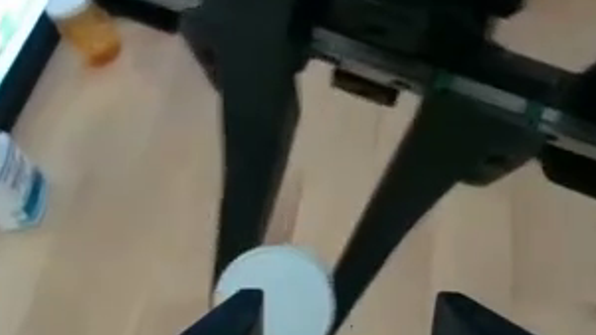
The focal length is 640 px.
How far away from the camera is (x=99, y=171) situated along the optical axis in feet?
1.71

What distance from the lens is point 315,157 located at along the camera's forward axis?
0.47 m

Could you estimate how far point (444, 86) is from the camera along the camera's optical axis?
168 millimetres

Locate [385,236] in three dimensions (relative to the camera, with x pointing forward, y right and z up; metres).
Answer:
(0.162, 0.022, -0.018)

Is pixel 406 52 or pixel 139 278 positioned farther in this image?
pixel 139 278

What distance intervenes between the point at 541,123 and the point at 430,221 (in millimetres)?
252

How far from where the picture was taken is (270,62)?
161mm

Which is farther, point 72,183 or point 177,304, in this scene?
point 72,183

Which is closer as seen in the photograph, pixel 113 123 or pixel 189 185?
pixel 189 185

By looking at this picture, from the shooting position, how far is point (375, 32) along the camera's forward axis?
0.17 metres

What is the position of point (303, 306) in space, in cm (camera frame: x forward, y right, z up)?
(14.2, 0.1, -3.1)

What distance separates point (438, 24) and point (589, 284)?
0.26 metres

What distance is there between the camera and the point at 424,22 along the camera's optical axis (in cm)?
15.8

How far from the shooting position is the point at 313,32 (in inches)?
7.01

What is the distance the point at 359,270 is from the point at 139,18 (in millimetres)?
111

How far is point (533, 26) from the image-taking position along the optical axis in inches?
19.83

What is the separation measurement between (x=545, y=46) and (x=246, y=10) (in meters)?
0.39

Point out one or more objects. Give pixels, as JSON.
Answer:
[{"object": "cap", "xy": [278, 300]}]
